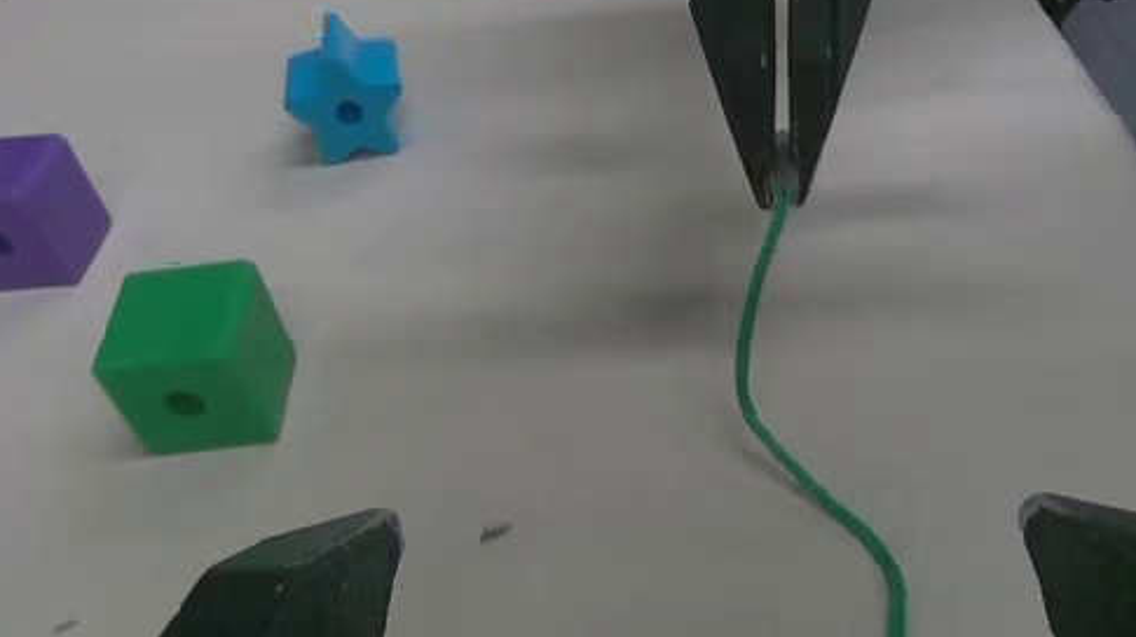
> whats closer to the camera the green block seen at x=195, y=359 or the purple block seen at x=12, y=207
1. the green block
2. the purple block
1. the green block
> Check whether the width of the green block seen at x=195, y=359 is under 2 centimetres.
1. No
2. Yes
1. No
